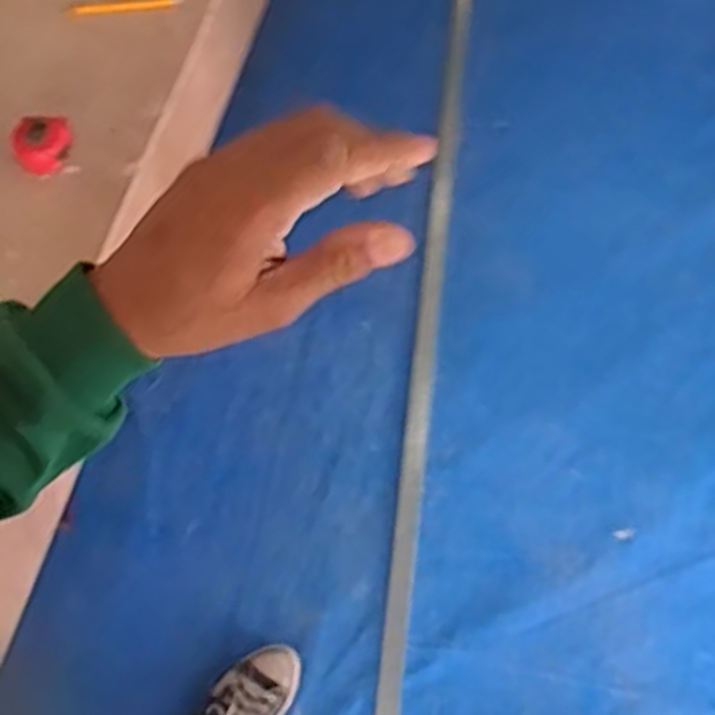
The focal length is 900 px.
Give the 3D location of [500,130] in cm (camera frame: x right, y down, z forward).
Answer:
(30.3, -48.9, 194.6)

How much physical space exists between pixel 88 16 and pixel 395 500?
92.8cm

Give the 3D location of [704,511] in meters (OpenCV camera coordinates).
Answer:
(0.602, 0.268, 1.632)

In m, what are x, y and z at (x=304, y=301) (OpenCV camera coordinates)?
(-0.026, -0.027, 0.426)

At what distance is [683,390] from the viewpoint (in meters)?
1.743

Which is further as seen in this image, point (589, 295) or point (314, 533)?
point (589, 295)

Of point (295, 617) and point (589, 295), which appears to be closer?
point (295, 617)

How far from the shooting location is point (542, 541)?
5.138 feet

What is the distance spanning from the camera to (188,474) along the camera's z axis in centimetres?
160.7

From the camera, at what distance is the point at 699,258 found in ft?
6.153

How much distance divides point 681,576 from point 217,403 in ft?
2.803

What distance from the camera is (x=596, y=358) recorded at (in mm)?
1773

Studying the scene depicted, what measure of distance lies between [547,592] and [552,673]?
0.409 ft

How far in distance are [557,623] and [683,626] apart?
0.206m

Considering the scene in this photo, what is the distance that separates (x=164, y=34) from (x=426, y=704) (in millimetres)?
1060

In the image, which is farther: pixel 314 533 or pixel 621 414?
pixel 621 414

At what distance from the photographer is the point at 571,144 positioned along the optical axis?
1.957 meters

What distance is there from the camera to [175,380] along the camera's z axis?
5.490 ft

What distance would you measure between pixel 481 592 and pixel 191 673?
1.593 ft

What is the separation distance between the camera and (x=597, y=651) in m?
1.489

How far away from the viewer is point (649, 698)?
57.69 inches
